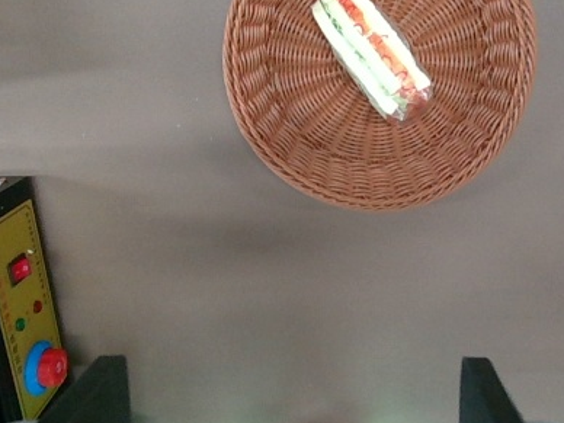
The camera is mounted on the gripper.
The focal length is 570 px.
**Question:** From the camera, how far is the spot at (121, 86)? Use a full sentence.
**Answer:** The camera depth at the spot at (121, 86) is 23.9 inches.

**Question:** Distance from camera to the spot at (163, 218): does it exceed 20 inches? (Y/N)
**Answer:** Y

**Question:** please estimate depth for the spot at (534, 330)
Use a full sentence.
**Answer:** In camera coordinates, the spot at (534, 330) has a depth of 26.0 inches.

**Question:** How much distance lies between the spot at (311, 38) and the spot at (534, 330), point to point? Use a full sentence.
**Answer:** The spot at (534, 330) lies at a distance from the spot at (311, 38) of about 17.0 inches.

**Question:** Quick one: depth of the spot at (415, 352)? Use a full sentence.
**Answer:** Along the camera's viewing axis, the spot at (415, 352) is 27.0 inches out.

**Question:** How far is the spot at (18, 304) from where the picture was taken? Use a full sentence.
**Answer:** The estimated depth of the spot at (18, 304) from the camera is 24.6 inches.

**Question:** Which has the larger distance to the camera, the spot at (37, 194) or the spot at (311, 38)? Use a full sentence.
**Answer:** In this photo, of the spot at (37, 194) and the spot at (311, 38), the more distant one is the spot at (37, 194).

